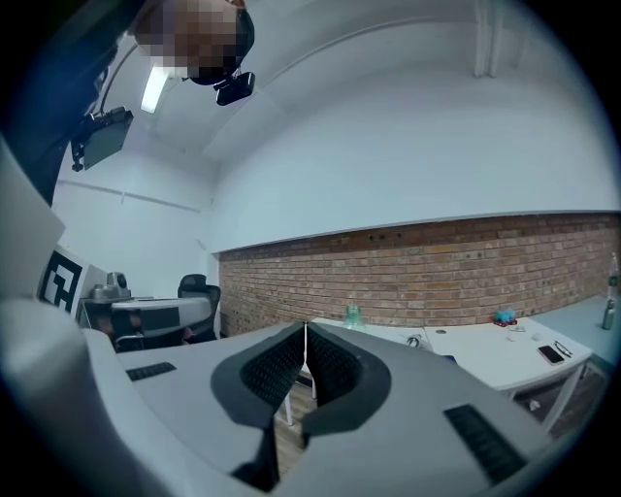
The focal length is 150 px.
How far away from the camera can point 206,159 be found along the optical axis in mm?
2193

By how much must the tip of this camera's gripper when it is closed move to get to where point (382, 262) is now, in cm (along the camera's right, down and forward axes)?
(54.0, 1.7, 84.0)

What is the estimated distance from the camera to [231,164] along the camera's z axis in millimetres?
2129

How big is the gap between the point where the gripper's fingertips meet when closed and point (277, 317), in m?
1.507

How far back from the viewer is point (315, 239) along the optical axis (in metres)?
1.269

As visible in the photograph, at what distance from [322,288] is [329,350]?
1.145 metres

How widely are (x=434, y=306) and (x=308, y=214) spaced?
3.671 feet

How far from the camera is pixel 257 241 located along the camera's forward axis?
4.887ft

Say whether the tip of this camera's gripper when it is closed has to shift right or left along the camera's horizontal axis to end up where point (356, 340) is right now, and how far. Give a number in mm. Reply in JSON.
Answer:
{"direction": "right", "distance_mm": 36}

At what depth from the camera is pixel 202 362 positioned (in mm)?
47

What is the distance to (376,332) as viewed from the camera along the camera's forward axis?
0.810m

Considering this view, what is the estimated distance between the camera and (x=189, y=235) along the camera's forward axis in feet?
6.547

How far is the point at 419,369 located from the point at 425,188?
1.029 metres

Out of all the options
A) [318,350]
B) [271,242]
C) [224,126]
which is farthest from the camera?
[224,126]

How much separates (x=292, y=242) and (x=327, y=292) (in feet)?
1.909

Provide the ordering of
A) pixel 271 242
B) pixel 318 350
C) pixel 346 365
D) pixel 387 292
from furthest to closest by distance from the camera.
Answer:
pixel 271 242
pixel 387 292
pixel 318 350
pixel 346 365

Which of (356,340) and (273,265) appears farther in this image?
(273,265)

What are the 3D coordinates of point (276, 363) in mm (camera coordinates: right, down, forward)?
(-16, 61, 68)

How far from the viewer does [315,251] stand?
1.258 meters

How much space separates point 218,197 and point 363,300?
261.6 cm

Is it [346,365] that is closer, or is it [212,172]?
[346,365]

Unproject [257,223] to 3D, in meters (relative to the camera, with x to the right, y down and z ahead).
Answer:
(-0.520, -0.309, 1.514)

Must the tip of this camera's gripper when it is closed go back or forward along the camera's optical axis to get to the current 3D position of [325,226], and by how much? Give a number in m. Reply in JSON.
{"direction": "forward", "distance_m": 0.956}

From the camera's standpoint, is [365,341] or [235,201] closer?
[365,341]

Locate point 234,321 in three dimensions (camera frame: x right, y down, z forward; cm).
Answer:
(-105.4, 102.1, 191.6)

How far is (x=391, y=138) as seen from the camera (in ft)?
2.656

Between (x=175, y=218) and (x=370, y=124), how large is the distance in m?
2.761
